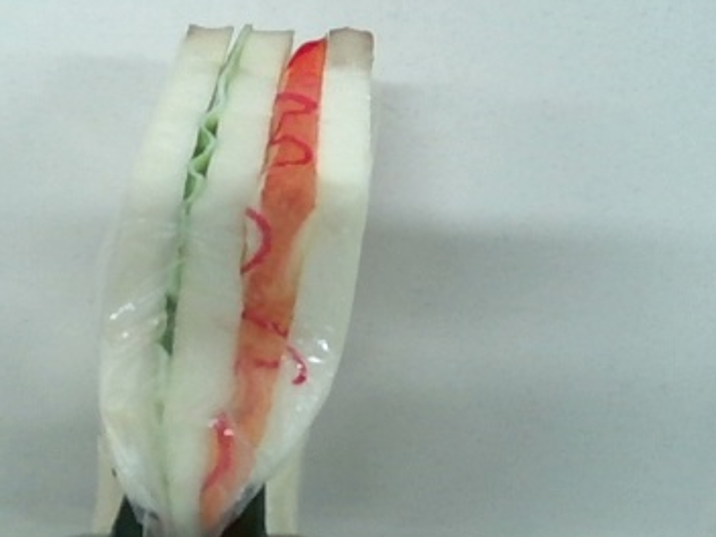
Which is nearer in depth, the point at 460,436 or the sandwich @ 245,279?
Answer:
the sandwich @ 245,279
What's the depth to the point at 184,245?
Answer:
13.2 cm
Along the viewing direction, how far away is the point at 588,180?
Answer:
26.4 cm
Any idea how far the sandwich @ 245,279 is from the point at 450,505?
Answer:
18.0 cm
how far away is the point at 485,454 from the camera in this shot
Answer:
28.2 cm
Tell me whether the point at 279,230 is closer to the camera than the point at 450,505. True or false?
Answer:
true
